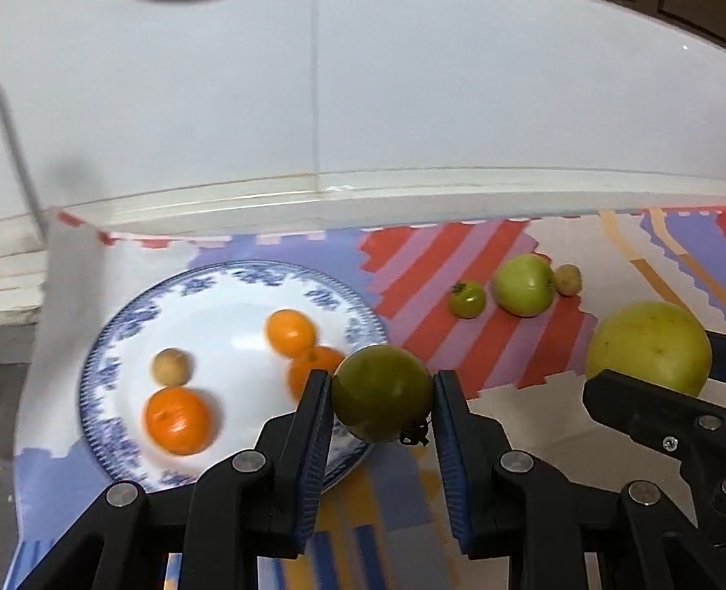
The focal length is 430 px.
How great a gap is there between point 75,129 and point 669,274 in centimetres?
60.0

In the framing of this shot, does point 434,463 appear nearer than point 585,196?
Yes

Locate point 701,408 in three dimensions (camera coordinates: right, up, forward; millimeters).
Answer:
(93, -33, 88)

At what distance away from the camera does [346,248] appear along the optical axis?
0.382 metres

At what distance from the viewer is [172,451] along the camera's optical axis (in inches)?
8.41

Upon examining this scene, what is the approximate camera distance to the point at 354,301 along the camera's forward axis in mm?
319

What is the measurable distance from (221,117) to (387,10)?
0.528 feet

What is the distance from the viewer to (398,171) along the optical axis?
0.385 meters

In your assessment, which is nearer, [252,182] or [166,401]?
[166,401]

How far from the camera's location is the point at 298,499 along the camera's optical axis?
7.6 cm

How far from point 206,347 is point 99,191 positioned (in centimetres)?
19.4

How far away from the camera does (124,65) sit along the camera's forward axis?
0.887ft

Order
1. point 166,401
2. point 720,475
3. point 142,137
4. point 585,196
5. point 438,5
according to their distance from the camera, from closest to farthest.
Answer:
point 720,475 < point 166,401 < point 438,5 < point 142,137 < point 585,196

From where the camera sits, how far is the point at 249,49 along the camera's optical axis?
28.6 cm

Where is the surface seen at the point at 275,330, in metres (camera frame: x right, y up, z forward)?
(-0.057, -0.023, 0.276)

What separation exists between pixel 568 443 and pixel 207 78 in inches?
14.74

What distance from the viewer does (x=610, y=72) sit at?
1.102 ft

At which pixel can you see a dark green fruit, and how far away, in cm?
(382,391), 11.1 cm
